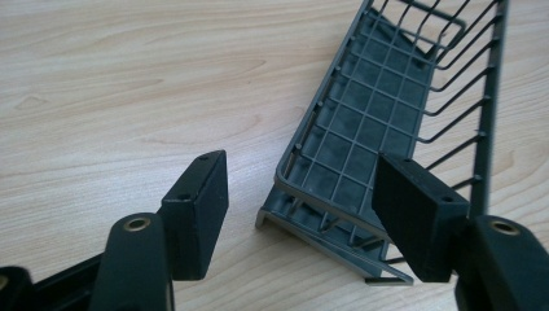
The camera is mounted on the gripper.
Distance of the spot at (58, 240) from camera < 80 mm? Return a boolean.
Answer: false
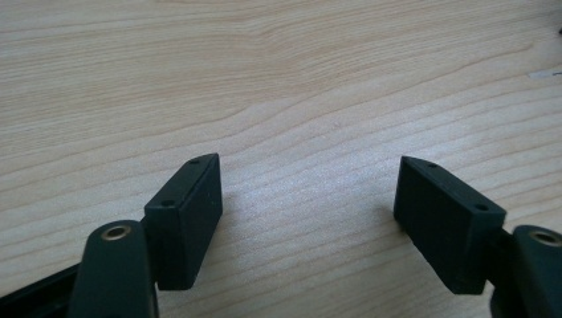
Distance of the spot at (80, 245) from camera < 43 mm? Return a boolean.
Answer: false
